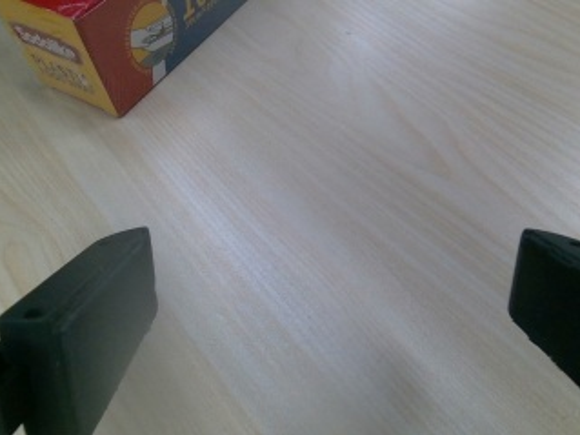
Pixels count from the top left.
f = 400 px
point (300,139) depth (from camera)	192 mm.
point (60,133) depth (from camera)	189 mm.
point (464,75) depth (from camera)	220 mm.
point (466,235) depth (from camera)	167 mm.
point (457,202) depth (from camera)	176 mm.
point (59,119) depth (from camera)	193 mm.
